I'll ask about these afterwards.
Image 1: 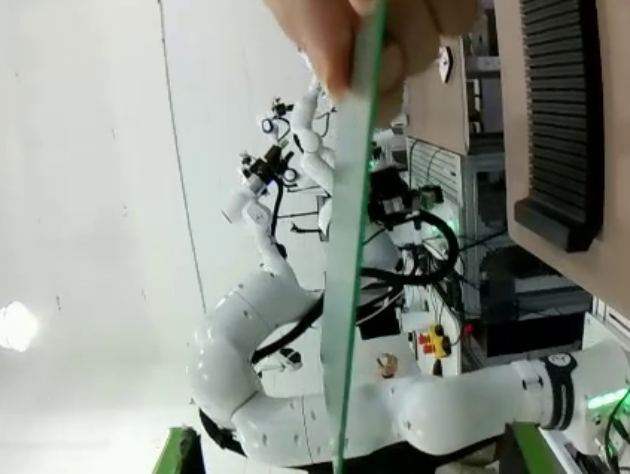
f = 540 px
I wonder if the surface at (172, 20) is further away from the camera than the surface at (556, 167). yep
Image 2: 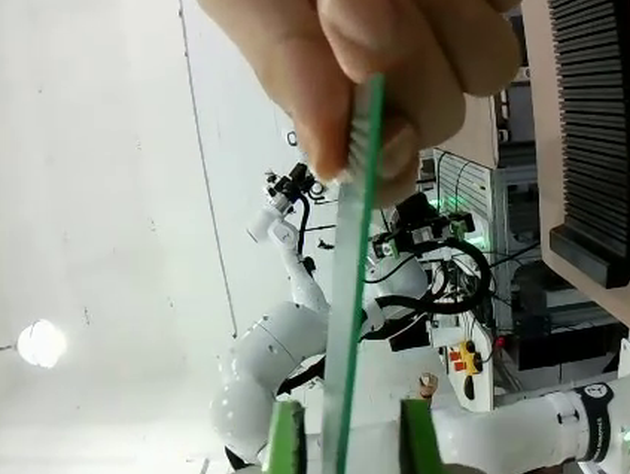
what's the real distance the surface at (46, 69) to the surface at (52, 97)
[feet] 1.0
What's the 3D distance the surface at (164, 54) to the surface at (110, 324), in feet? 9.4
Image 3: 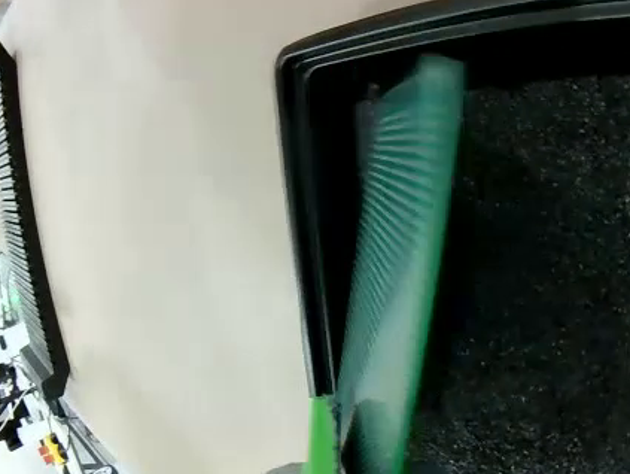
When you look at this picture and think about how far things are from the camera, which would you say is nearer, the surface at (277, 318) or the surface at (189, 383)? surface at (277, 318)
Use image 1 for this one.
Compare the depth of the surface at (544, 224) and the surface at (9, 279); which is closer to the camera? surface at (544, 224)
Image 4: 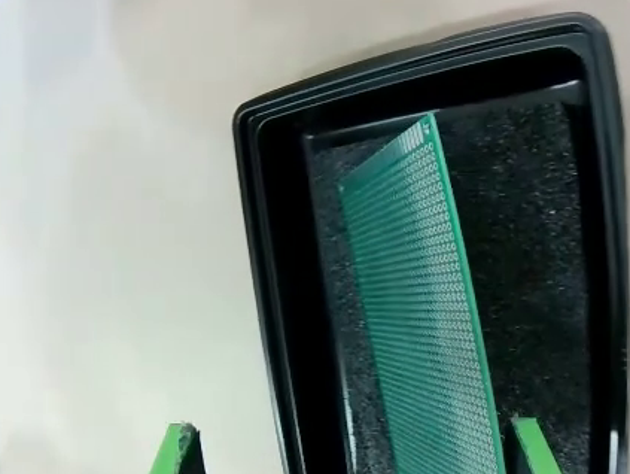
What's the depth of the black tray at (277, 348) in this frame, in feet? 0.7
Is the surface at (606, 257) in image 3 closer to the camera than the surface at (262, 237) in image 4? yep
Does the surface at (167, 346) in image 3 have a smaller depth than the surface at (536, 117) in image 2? yep
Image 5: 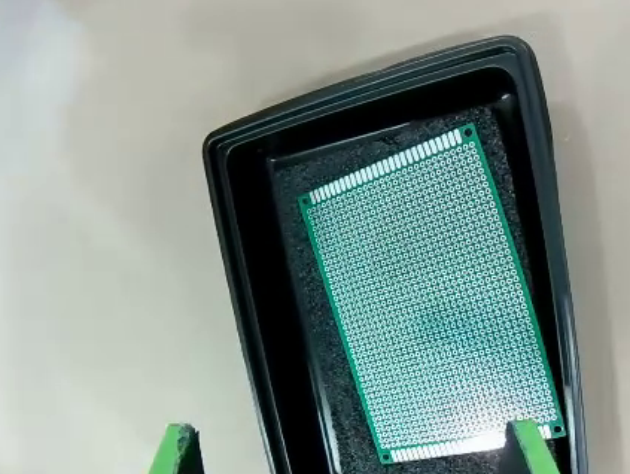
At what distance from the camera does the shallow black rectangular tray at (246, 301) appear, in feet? 0.7
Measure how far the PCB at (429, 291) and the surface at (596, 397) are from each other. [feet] 0.3
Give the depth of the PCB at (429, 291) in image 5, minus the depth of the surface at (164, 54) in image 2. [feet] -15.0
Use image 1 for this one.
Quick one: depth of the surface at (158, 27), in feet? 15.4
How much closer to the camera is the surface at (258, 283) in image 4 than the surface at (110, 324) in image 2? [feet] 17.4
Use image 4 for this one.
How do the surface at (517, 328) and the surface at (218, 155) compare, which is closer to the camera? surface at (517, 328)
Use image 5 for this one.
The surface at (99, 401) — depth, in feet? 1.1
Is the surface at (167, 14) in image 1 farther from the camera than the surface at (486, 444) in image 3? yep
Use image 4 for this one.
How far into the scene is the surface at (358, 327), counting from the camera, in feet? 0.7
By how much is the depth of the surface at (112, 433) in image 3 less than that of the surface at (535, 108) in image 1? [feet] 0.4
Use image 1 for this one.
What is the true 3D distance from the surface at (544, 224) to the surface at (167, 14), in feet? 15.8
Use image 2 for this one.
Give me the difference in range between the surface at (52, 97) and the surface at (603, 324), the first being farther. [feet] 8.7
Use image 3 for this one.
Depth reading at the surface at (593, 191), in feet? 0.4
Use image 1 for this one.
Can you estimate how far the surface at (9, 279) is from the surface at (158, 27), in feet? 10.1
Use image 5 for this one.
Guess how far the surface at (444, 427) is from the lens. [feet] 0.7
